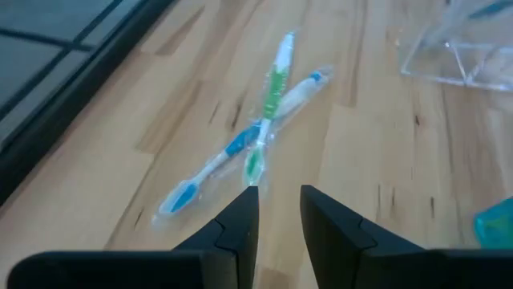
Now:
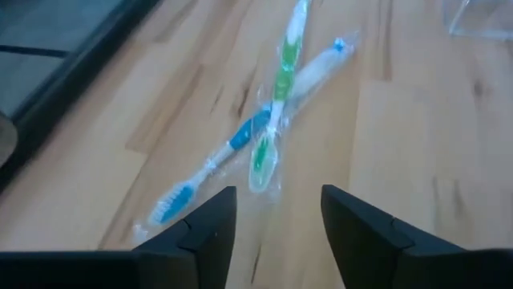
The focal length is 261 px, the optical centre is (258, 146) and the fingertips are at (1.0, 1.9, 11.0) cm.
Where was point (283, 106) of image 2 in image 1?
[270, 123]
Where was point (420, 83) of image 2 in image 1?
[377, 111]
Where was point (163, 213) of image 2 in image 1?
[172, 205]
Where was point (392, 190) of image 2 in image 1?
[348, 192]
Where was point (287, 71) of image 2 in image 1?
[274, 95]
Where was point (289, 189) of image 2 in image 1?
[273, 190]
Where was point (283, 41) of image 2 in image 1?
[272, 69]
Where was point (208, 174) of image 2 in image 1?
[207, 175]
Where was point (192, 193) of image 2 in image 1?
[196, 189]
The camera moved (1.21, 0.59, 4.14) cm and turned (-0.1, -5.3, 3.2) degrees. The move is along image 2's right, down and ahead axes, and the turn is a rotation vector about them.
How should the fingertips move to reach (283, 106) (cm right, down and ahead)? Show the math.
In image 1: (270, 123)
Lens distortion: small
Without the rotation = (270, 123) rotated by (0.1, 5.3, -3.2) degrees = (293, 121)
Shift in y = 121 − 106 = 15 px
Pixels from centre = 121 − 146 = -25 px
Depth = (focal length × move down − pixels from centre × move ahead) ÷ shift = (261 × 0.59 − (-25) × 4.14) ÷ 15 = (153.99 − (-103.5)) ÷ 15 = 257.49 ÷ 15 = 17.2 cm
Right of the camera = (x − centre x) × depth ÷ focal length = (283 − 258) × 17.2 ÷ 261 = 1.6 cm
Down from the camera = (y − centre y) × depth ÷ focal length = (106 − 146) × 17.2 ÷ 261 = -2.6 cm
Offset = (right, down, depth) − fingertips = (1.6, -2.6, 17.2) − (1.0, 1.9, 11.0) = (0.6, -4.5, 6.2) cm
Would the fingertips close on that exact spot? no
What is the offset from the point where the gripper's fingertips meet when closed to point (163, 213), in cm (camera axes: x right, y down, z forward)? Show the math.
In image 1: (172, 205)
Lens distortion: small
Without the rotation = (172, 205) rotated by (0.1, 5.3, -3.2) degrees = (201, 207)
Shift in x = 201 − 163 = 38 px
Pixels from centre = 201 − 258 = -57 px
Depth = (focal length × move right − pixels from centre × move ahead) ÷ shift = (261 × 1.21 − (-57) × 4.14) ÷ 38 = (315.81 − (-235.98)) ÷ 38 = 551.79 ÷ 38 = 14.5 cm
Right of the camera = (x − centre x) × depth ÷ focal length = (163 − 258) × 14.5 ÷ 261 = -5.3 cm
Down from the camera = (y − centre y) × depth ÷ focal length = (213 − 146) × 14.5 ÷ 261 = 3.7 cm
Offset = (right, down, depth) − fingertips = (-5.3, 3.7, 14.5) − (1.0, 1.9, 11.0) = (-6.3, 1.8, 3.5) cm
Would the fingertips close on that exact spot? no
